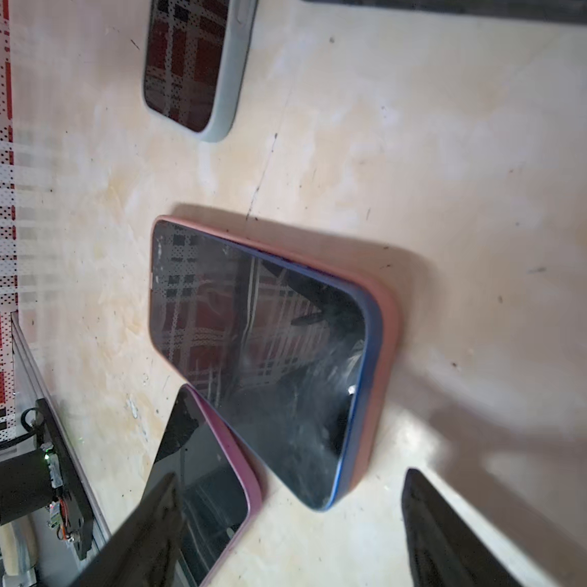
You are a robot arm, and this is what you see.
Still short of the pink phone case at (371, 420) after the jaws advance 0.043 metres straight ahead?
No.
To aim straight at the pink phone case at (371, 420), how far up or down in the end effector's frame should the gripper travel? Tell me briefly.
Looks like 0.006 metres up.
Where does the pink phone case at (371, 420) sit laterally compared with the fingertips? Tell me briefly.
About 0.028 metres right, I think.
